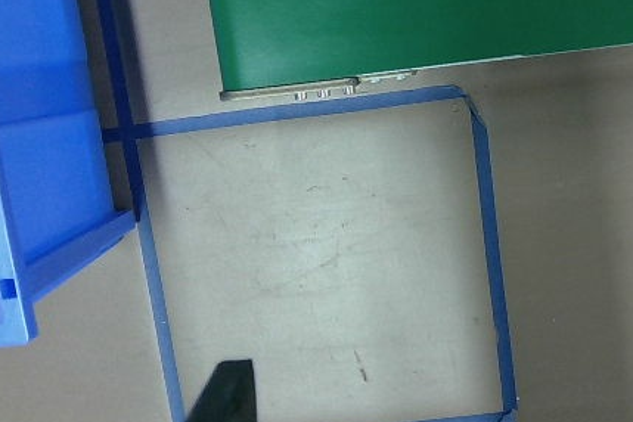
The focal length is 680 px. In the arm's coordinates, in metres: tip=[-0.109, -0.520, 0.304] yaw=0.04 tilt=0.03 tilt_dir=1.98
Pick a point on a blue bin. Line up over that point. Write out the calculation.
Blue bin: at (21, 87)
Going straight down, the gripper lands at: (443, 173)
Gap right in the picture: about -0.233 m
Gap up in the picture: about 0.066 m
Picture right, in the arm's axes = (cos(yaw), sin(yaw)) = (cos(0.04), sin(0.04)) = (0.999, 0.040)
Picture up, in the arm's axes = (-sin(yaw), cos(yaw)) = (-0.040, 0.999)
Move = gap right * picture right + gap up * picture up = -0.233 * (0.999, 0.040) + 0.066 * (-0.040, 0.999) = (-0.235, 0.057) m
New position = tip + move = (-0.109, -0.520) + (-0.235, 0.057) = (-0.344, -0.463) m
Distance to move = sqrt((-0.235)^2 + 0.057^2) = 0.242 m
Lined up before the move (within 0.02 m)? 0.242 >= 0.02, so no
